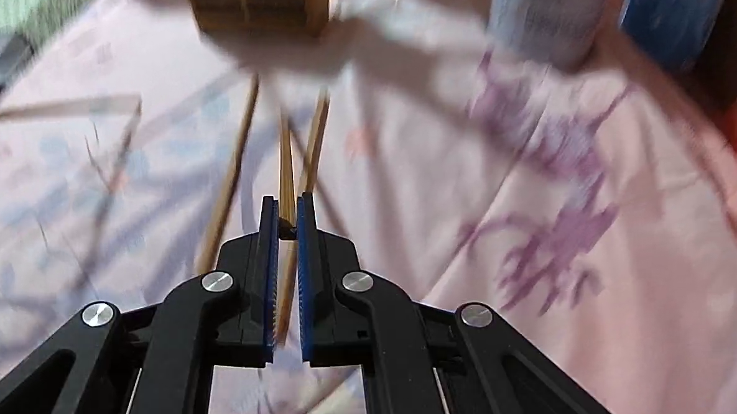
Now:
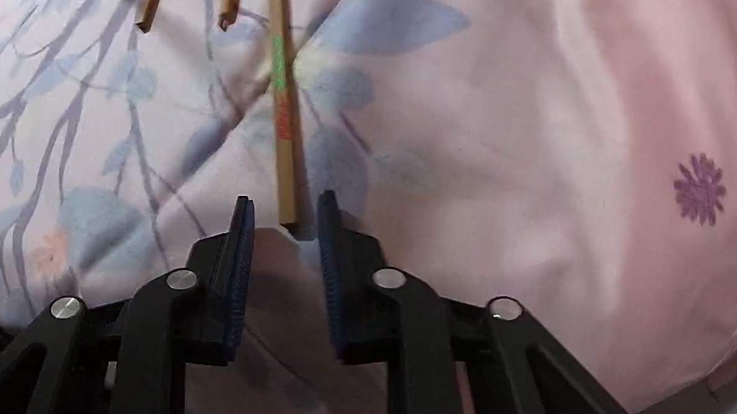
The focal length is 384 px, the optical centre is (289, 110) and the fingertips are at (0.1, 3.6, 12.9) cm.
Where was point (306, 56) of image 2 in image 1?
[339, 400]
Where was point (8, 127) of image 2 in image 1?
[37, 328]
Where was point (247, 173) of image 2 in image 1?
out of view
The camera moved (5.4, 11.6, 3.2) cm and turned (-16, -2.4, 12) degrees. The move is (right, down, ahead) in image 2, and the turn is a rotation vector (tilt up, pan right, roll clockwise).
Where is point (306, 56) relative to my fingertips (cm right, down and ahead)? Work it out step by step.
In image 1: (339, 400)
Lens distortion: too large to triangulate
Depth ≈ 16.0 cm
Right of the camera = (x − centre x) × depth ÷ focal length = (306 − 289) × 16.0 ÷ 384 = 0.7 cm
Down from the camera = (y − centre y) × depth ÷ focal length = (56 − 110) × 16.0 ÷ 384 = -2.2 cm
Offset = (right, down, depth) − fingertips = (0.7, -2.2, 16.0) − (0.1, 3.6, 12.9) = (0.6, -5.8, 3.1) cm
Between the fingers? no
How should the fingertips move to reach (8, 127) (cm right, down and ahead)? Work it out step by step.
In image 1: (37, 328)
Lens distortion: too large to triangulate
Depth ≈ 21.2 cm
Right of the camera ≈ -19.3 cm
Down from the camera ≈ 1.2 cm
Offset = (right, down, depth) − fingertips = (-19.3, 1.2, 21.2) − (0.1, 3.6, 12.9) = (-19.4, -2.4, 8.3) cm
Between the fingers? no
